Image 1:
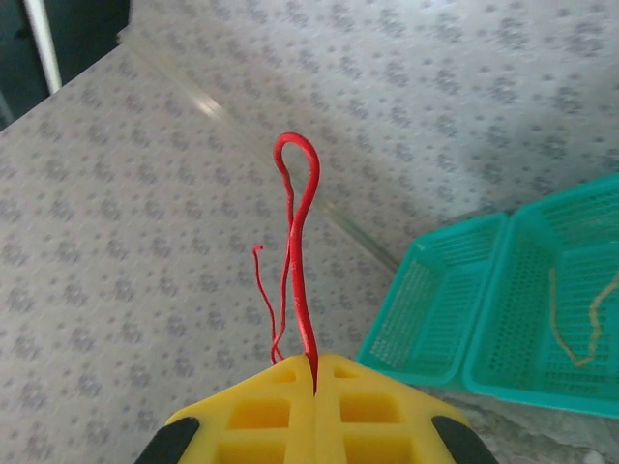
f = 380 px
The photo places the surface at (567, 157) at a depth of 60.6 centimeters.
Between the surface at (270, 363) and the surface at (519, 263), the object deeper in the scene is the surface at (270, 363).
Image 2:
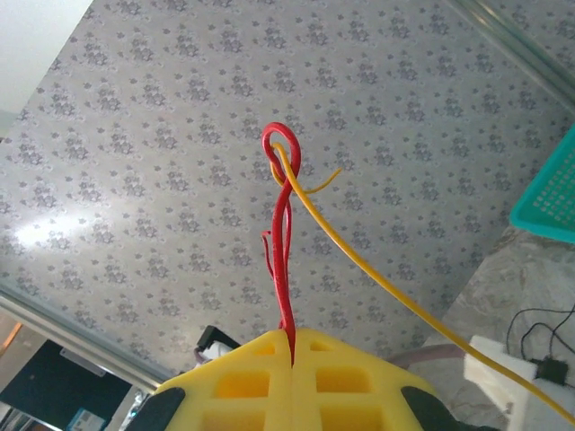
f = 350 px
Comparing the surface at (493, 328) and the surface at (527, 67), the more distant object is the surface at (527, 67).
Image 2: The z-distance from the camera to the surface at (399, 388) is 6.3 centimeters.
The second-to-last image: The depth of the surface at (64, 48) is 271.0 centimeters.
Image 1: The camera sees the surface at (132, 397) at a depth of 73.4 centimeters.
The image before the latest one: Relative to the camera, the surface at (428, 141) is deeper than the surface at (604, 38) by 25.3 centimeters.
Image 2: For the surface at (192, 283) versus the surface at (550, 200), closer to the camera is the surface at (550, 200).
